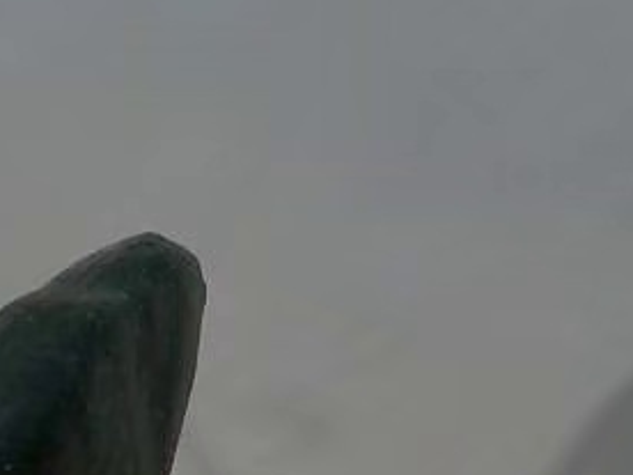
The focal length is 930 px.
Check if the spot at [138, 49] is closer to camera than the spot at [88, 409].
No
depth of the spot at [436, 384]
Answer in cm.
Depth: 16.8 centimeters.
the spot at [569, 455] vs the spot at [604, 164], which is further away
I'd go with the spot at [569, 455].
